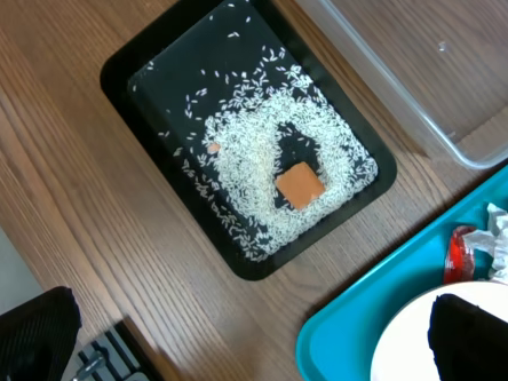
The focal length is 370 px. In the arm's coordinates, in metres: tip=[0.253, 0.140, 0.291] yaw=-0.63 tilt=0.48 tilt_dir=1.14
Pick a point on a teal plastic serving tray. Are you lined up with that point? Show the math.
Teal plastic serving tray: pixel (339, 336)
Spot straight below the gripper: (283, 214)
Gap right in the picture ≈ 0.059 m
Gap up in the picture ≈ -0.127 m
Picture right, in the arm's axes = (cos(yaw), sin(yaw)) = (cos(-0.63), sin(-0.63)) = (0.808, -0.589)
Picture up, in the arm's axes = (-sin(yaw), cos(yaw)) = (0.589, 0.808)
Move = gap right · picture right + gap up · picture up = 0.059 · (0.808, -0.589) + (-0.127) · (0.589, 0.808) = (-0.027, -0.137) m
Goal = tip + move = (0.253, 0.140) + (-0.027, -0.137) = (0.226, 0.003) m
Length of the move = √((-0.027)² + (-0.137)²) = 0.140 m
Lined up (within 0.02 m)? 0.140 ≥ 0.02, so no
